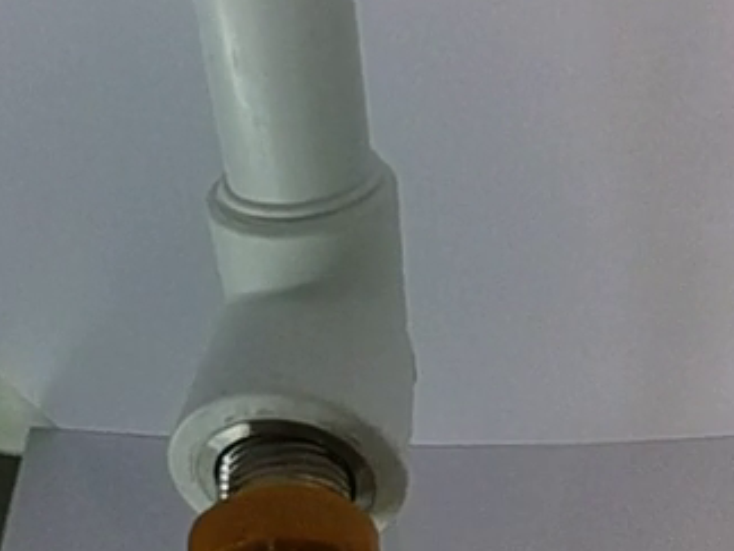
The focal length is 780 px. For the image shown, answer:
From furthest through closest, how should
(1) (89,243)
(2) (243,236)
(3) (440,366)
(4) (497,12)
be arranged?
(3) (440,366)
(1) (89,243)
(4) (497,12)
(2) (243,236)

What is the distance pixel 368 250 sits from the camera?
0.129 metres

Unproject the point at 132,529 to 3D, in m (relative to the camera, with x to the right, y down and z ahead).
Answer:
(-0.283, 0.316, 0.898)

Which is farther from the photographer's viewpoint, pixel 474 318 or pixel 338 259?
pixel 474 318

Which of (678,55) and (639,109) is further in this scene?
(639,109)

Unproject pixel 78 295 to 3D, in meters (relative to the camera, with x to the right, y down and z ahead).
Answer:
(-0.262, 0.020, 0.679)

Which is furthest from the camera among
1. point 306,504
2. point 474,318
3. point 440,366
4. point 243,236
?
point 440,366

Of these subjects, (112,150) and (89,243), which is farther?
(89,243)

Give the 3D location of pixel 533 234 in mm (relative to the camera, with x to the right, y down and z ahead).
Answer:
(119, -28, 551)

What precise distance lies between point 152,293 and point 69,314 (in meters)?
0.112

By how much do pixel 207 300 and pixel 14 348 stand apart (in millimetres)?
294

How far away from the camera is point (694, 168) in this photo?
1.557ft

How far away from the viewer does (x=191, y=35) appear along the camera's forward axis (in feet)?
1.345

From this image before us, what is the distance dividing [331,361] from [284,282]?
0.054 ft

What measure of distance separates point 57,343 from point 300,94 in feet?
2.426

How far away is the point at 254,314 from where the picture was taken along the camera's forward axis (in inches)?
4.88

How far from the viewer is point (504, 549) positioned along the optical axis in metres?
0.849

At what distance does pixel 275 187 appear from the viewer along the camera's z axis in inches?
4.73

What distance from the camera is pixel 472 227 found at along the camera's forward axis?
0.550 meters

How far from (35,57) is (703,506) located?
825 mm

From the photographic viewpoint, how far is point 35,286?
2.205 ft

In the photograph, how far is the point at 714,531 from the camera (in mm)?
817

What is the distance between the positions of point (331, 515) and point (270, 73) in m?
0.061
